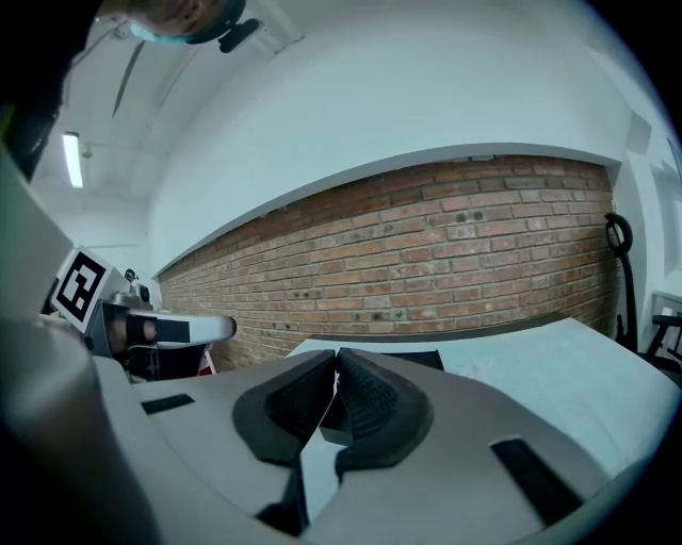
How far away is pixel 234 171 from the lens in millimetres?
732

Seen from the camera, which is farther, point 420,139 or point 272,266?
point 272,266

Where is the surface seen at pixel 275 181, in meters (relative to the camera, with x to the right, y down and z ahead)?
(-0.285, -0.395, 0.630)

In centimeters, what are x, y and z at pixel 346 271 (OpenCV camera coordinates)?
(2.9, 0.5, 69.6)

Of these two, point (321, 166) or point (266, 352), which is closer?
point (321, 166)

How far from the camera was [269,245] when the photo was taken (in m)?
0.847

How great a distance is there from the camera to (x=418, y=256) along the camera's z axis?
0.581m

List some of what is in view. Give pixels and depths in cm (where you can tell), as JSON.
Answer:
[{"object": "brick wall", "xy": [447, 266], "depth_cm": 54.4}, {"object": "open box", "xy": [418, 360]}]

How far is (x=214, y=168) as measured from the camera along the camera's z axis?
0.816 metres

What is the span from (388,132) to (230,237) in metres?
1.096

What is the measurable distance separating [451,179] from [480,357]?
0.629 meters

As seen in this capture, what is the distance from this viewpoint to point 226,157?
0.762 m

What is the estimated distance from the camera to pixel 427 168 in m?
0.524

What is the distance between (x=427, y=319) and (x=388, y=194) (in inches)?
20.81

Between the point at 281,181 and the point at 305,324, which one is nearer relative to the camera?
the point at 281,181

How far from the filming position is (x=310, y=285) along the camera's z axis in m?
0.771

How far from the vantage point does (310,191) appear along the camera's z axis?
2.068 feet

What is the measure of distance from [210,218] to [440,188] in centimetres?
127.2
